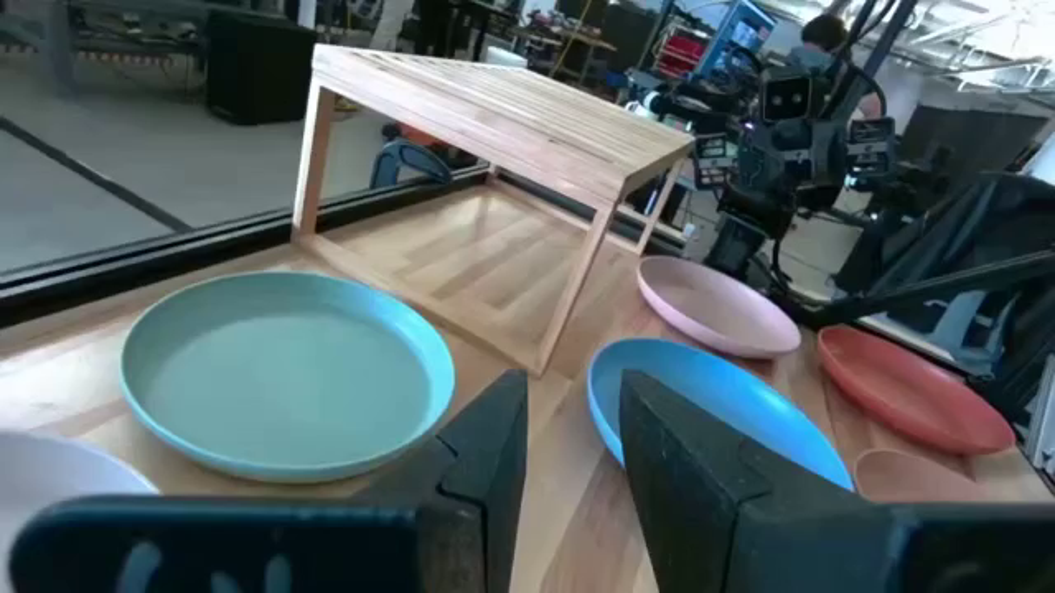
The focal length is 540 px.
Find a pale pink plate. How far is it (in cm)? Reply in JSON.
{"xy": [704, 303], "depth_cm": 65.7}
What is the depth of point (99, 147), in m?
2.37
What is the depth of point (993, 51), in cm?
402.6
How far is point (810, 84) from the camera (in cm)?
52.9
